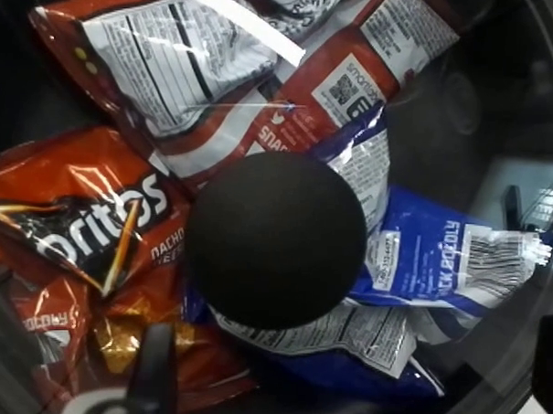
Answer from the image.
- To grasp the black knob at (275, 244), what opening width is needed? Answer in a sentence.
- A gripper closing on the black knob at (275, 244) needs an opening of about 0.06 m.
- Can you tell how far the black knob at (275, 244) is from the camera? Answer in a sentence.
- Looking through the camera, the black knob at (275, 244) is about 0.21 m away.
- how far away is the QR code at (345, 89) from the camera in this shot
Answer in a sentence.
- The image puts the QR code at (345, 89) at a depth of 0.28 m.
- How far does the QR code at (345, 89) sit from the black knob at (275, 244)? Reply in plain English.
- Straight-line distance, the black knob at (275, 244) to the QR code at (345, 89): 0.11 m.
